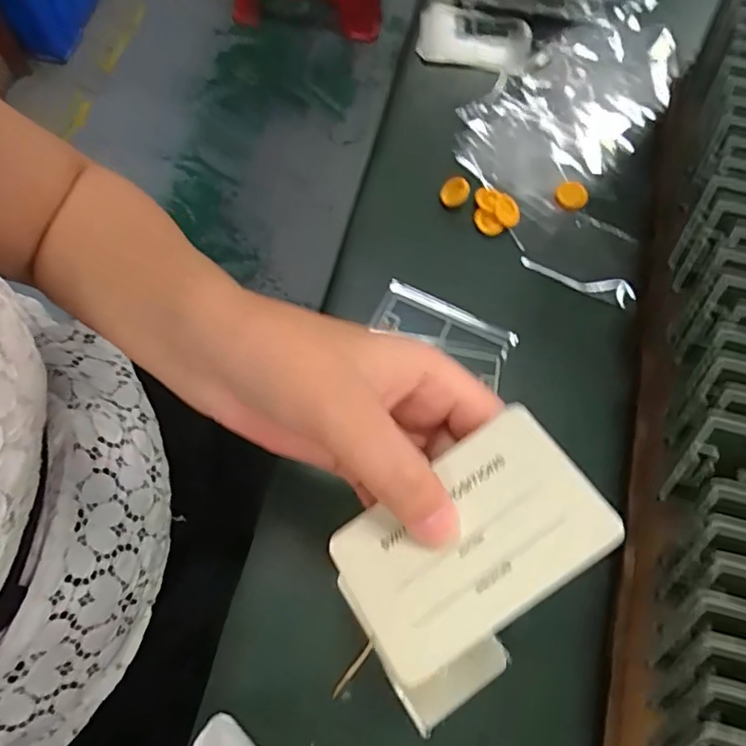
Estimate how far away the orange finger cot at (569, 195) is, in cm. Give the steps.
Opposite edges: (554, 196), (589, 196)
Actual size ≈ 2.4 cm
Size in the image = 589 − 554 = 35 px
Focal length ≈ 560 px
Distance = focal length × actual size ÷ size in the image = 560 × 2.4 ÷ 35 = 38.4 cm
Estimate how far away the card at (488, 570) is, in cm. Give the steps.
Opposite edges: (365, 632), (583, 473)
Actual size ≈ 9.0 cm
Size in the image = √((583 − 365)² + (632 − 473)²) = 270 px
Distance = focal length × actual size ÷ size in the image = 560 × 9.0 ÷ 270 = 18.7 cm
